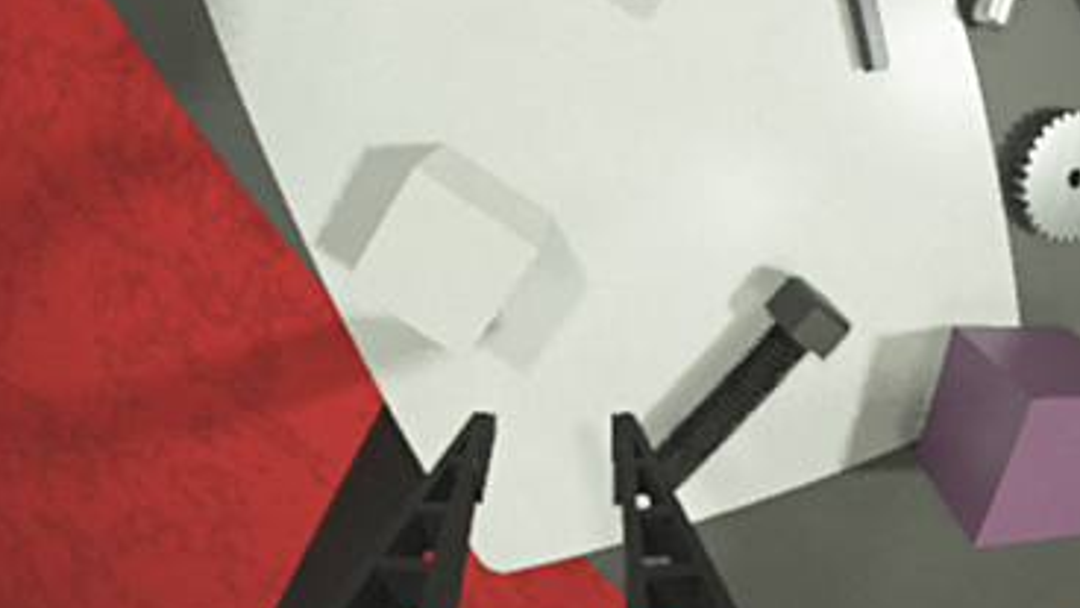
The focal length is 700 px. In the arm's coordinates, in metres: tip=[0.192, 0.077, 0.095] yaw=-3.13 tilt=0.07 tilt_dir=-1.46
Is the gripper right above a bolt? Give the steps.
Bolt: pixel (755, 374)
Going straight down, the gripper lands at: (565, 314)
Offset right in the image ≈ 0.057 m
Offset up in the image ≈ -0.012 m
Image right, in the arm's axes = (cos(yaw), sin(yaw)) = (cos(-3.13), sin(-3.13)) = (-1.000, -0.012)
Image up, in the arm's axes = (-sin(yaw), cos(yaw)) = (0.012, -1.000)
Move = offset right × image right + offset up × image up = 0.057 × (-1.000, -0.012) + (-0.012) × (0.012, -1.000) = (-0.057, 0.011) m
New position = tip + move = (0.192, 0.077) + (-0.057, 0.011) = (0.135, 0.088) m
Length of the move = √((-0.057)² + 0.011²) = 0.058 m
Lined up (within 0.02 m)? 0.058 ≥ 0.02, so no
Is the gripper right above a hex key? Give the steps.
Hex key: pixel (861, 1)
Going straight down, the gripper lands at: (565, 314)
Offset right in the image ≈ 0.085 m
Offset up in the image ≈ 0.098 m
Image right, in the arm's axes = (cos(yaw), sin(yaw)) = (cos(-3.13), sin(-3.13)) = (-1.000, -0.012)
Image up, in the arm's axes = (-sin(yaw), cos(yaw)) = (0.012, -1.000)
Move = offset right × image right + offset up × image up = 0.085 × (-1.000, -0.012) + 0.098 × (0.012, -1.000) = (-0.084, -0.099) m
New position = tip + move = (0.192, 0.077) + (-0.084, -0.099) = (0.108, -0.022) m
Length of the move = √((-0.084)² + (-0.099)²) = 0.130 m
Lined up (within 0.02 m)? 0.130 ≥ 0.02, so no
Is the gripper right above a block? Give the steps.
Block: pixel (450, 251)
Going straight down, the gripper lands at: (565, 314)
Offset right in the image ≈ -0.028 m
Offset up in the image ≈ 0.033 m
Image right, in the arm's axes = (cos(yaw), sin(yaw)) = (cos(-3.13), sin(-3.13)) = (-1.000, -0.012)
Image up, in the arm's axes = (-sin(yaw), cos(yaw)) = (0.012, -1.000)
Move = offset right × image right + offset up × image up = -0.028 × (-1.000, -0.012) + 0.033 × (0.012, -1.000) = (0.028, -0.033) m
New position = tip + move = (0.192, 0.077) + (0.028, -0.033) = (0.220, 0.044) m
Length of the move = √(0.028² + (-0.033)²) = 0.043 m
Lined up (within 0.02 m)? 0.043 ≥ 0.02, so no
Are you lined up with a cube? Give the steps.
Cube: pixel (1028, 433)
Going straight down, the gripper lands at: (565, 314)
Offset right in the image ≈ 0.135 m
Offset up in the image ≈ -0.018 m
Image right, in the arm's axes = (cos(yaw), sin(yaw)) = (cos(-3.13), sin(-3.13)) = (-1.000, -0.012)
Image up, in the arm's axes = (-sin(yaw), cos(yaw)) = (0.012, -1.000)
Move = offset right × image right + offset up × image up = 0.135 × (-1.000, -0.012) + (-0.018) × (0.012, -1.000) = (-0.135, 0.016) m
New position = tip + move = (0.192, 0.077) + (-0.135, 0.016) = (0.057, 0.093) m
Length of the move = √((-0.135)² + 0.016²) = 0.136 m
Lined up (within 0.02 m)? 0.136 ≥ 0.02, so no
